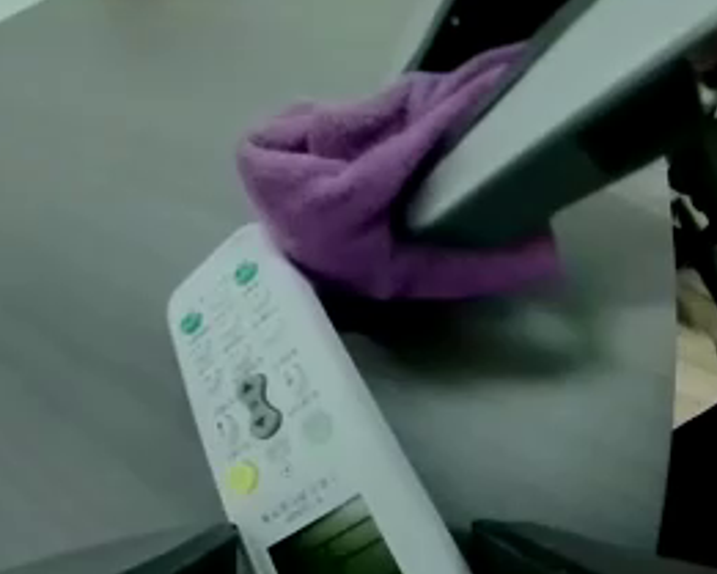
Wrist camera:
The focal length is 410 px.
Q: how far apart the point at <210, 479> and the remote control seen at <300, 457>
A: Roughly 44 mm.
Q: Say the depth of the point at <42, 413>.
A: Roughly 122 mm.
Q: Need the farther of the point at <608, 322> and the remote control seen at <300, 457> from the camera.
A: The point at <608, 322>.
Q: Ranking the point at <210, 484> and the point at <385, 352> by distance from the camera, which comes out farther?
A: The point at <385, 352>.
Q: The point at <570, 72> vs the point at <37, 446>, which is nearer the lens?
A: The point at <570, 72>.
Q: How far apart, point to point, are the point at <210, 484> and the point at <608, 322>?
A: Roughly 162 mm.
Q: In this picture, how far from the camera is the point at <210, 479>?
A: Roughly 114 mm.
